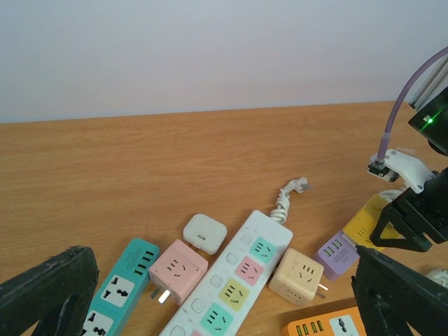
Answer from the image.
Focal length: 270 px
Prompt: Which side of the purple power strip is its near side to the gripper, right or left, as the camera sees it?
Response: left

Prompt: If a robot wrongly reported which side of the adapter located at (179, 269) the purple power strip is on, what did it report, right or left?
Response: left

